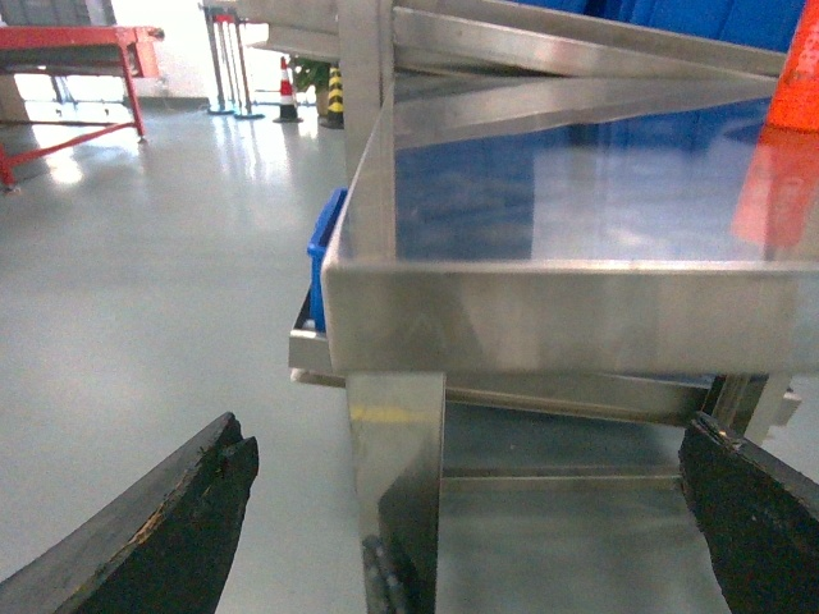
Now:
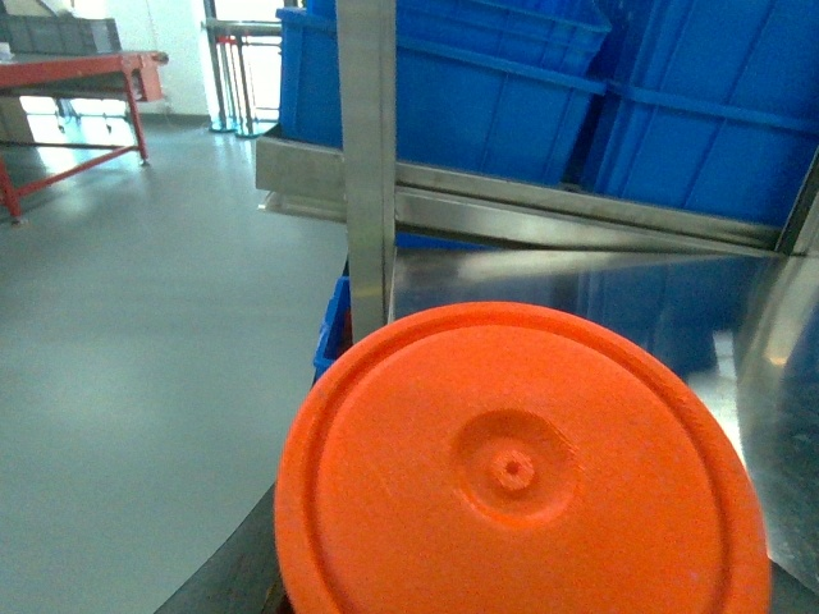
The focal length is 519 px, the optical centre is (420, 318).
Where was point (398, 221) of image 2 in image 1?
[397, 48]
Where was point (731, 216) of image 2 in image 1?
[770, 52]
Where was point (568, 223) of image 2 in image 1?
[589, 48]
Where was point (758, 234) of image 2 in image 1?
hidden
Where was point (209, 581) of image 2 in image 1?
on the gripper
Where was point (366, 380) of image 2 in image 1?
moved
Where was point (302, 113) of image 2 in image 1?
out of view
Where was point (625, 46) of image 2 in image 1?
out of view
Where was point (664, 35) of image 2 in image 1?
out of view
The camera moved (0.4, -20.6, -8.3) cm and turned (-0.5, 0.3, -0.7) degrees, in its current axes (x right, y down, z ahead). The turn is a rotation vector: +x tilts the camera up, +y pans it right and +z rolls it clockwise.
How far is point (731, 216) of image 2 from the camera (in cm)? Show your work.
Same point in image 1: (770, 52)
Lens distortion: small
Without the rotation = (770, 52) rotated by (0.5, -0.3, 0.7) degrees = (771, 52)
Parallax in y = 52 - 216 = -164 px
Pixels from centre = 52 - 318 = -266 px
Depth = (focal length × move down - pixels from centre × move ahead) / parallax = (519 × (-20.6) - (-266) × (-8.3)) / (-164) = (-10691.4 - 2207.8) / (-164) = -12899.2 / (-164) = 78.7 cm
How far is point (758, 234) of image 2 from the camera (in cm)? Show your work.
Same point in image 1: hidden, so can't triangulate
Estimated depth ≈ 76.0 cm
